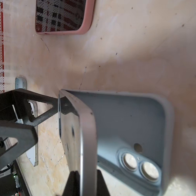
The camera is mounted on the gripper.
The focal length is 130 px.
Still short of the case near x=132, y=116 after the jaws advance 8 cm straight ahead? no
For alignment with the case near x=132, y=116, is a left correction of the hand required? no
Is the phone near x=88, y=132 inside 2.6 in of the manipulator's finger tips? yes
